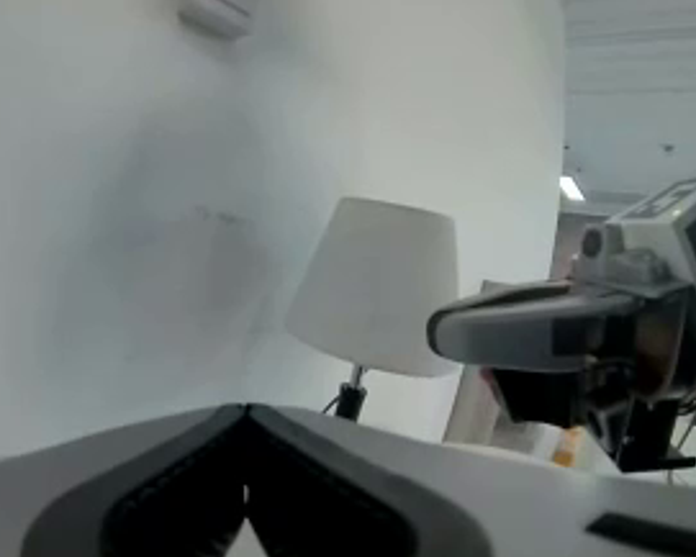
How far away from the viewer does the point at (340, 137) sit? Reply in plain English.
Its depth is about 586 mm.
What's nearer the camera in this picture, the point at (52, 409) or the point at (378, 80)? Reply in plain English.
I'd say the point at (52, 409).
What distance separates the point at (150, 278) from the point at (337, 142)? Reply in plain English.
Just about 353 mm.
